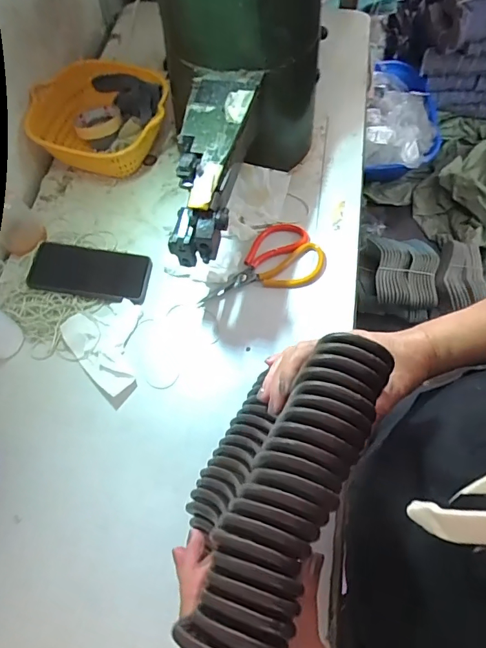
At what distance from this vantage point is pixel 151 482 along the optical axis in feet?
1.74

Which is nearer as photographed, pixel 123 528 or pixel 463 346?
pixel 463 346

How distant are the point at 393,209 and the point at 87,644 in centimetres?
154.4

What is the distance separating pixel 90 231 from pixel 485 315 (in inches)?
22.27

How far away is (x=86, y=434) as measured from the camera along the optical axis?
0.56 meters

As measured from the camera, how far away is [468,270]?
1333 mm

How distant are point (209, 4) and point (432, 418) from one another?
0.49 metres

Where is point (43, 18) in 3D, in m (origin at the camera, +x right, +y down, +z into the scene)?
(-0.338, -0.517, 0.753)

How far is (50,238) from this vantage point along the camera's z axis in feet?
2.24

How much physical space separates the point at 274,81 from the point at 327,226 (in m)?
0.21

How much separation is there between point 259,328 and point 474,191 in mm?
1216

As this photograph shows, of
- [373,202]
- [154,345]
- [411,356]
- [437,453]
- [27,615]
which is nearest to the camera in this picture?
[437,453]

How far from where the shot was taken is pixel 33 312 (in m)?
0.62

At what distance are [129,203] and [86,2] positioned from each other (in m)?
0.48

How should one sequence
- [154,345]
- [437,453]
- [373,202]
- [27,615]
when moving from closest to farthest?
[437,453] → [27,615] → [154,345] → [373,202]

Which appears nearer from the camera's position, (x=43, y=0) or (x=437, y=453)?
(x=437, y=453)

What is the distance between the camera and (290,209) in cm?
69.4

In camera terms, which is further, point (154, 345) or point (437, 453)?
point (154, 345)

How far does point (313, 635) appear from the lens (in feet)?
0.99

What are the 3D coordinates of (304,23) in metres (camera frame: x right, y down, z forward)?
(0.080, -0.390, 0.577)

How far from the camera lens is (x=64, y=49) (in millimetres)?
812

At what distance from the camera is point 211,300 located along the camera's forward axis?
62.5cm

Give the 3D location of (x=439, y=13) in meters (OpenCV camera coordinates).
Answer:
(0.649, -1.024, 1.465)
